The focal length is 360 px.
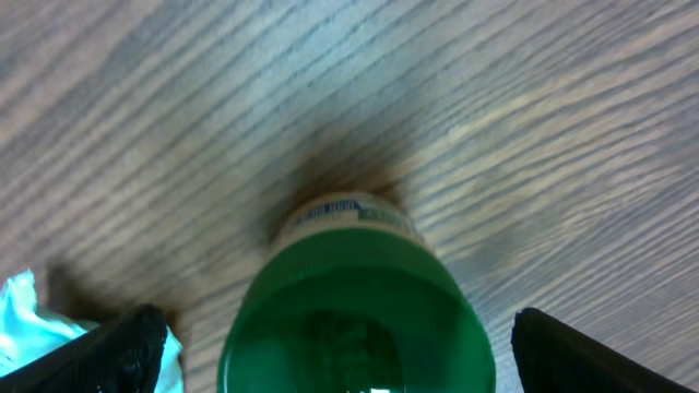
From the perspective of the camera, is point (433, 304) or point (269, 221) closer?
point (433, 304)

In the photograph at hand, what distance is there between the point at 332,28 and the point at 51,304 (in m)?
0.18

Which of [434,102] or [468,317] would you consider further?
[434,102]

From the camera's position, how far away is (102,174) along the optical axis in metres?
0.15

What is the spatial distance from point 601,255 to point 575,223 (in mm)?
22

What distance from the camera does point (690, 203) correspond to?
16.4cm

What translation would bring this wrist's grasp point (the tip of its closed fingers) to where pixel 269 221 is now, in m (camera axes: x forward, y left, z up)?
(0.065, 0.035, 0.023)

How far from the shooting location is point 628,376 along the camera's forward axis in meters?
0.06

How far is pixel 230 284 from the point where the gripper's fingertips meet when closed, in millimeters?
88

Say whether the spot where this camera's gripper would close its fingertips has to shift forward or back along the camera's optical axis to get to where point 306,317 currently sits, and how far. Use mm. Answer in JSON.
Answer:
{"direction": "back", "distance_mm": 18}

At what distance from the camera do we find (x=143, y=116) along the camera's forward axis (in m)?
0.15

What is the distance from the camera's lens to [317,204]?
143 mm

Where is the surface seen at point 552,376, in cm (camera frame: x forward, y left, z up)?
(8.0, -4.7, -4.1)

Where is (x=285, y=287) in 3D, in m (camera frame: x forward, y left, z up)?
(0.078, 0.013, -0.020)

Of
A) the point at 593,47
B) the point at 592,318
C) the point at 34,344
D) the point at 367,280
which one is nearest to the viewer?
the point at 367,280

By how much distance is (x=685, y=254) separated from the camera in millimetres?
169

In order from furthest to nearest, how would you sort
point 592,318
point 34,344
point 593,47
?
1. point 592,318
2. point 593,47
3. point 34,344

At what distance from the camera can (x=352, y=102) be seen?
0.15 m

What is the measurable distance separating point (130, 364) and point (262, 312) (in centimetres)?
3.4

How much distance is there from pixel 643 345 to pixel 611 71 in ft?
0.45

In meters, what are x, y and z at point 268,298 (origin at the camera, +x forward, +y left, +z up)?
(0.078, 0.017, -0.023)

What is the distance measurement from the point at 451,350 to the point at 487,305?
10.4 centimetres

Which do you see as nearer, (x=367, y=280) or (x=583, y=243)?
(x=367, y=280)

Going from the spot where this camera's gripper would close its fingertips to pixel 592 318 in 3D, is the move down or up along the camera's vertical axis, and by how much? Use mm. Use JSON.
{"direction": "down", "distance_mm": 26}

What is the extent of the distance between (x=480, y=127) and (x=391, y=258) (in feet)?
0.32

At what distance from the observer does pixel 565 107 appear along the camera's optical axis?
154mm

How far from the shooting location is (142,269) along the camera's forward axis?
162 millimetres
